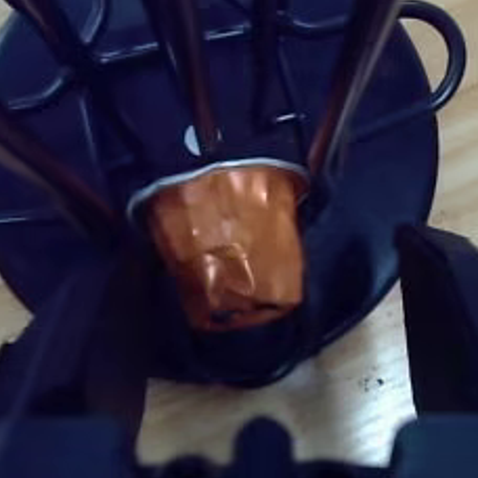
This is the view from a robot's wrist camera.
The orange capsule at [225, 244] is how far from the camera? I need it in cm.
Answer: 11.1 cm.
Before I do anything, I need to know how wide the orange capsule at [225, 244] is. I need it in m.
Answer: 0.026 m.
